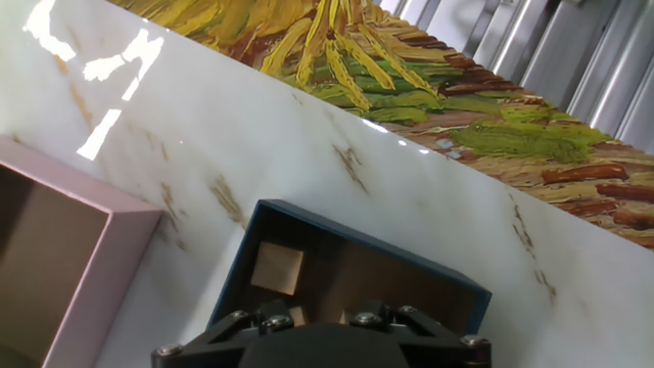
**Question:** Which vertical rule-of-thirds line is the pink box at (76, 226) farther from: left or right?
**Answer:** right

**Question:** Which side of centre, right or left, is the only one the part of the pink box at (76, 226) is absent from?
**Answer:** right

